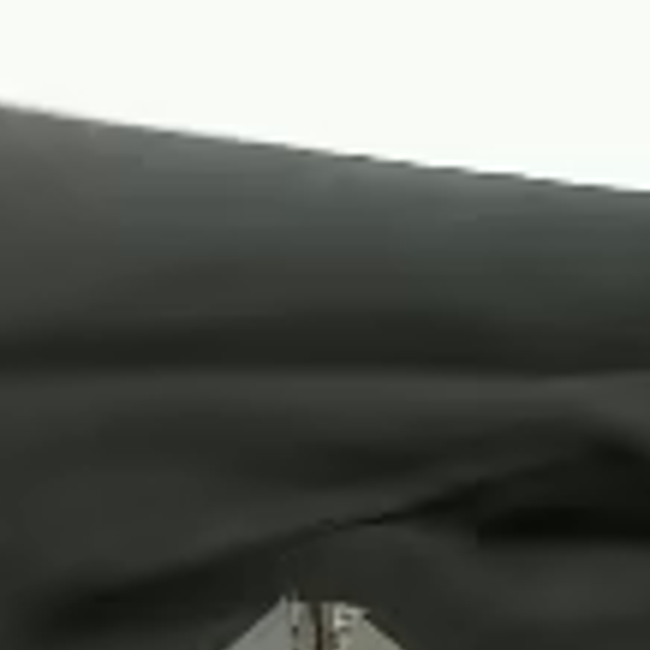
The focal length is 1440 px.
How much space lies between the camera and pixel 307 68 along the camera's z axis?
0.957 feet

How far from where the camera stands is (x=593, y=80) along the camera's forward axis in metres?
0.330

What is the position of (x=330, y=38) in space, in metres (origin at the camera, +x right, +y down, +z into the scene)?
(0.001, -0.058, 0.295)

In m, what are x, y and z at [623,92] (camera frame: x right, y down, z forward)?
(0.069, -0.054, 0.335)

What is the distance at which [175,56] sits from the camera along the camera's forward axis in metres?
0.277

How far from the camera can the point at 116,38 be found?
27.1cm

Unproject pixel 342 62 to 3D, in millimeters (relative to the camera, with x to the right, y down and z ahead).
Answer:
(4, -53, 296)

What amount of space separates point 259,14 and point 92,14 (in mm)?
35

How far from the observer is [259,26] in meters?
0.286

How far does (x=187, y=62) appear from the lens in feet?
0.913

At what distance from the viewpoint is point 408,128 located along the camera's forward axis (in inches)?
11.98

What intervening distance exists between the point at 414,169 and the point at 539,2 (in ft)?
0.167

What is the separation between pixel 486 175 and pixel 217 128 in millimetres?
65

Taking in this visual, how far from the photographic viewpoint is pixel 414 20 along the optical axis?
30.5 centimetres

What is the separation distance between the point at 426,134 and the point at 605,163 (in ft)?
0.164

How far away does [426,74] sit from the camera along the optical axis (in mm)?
307
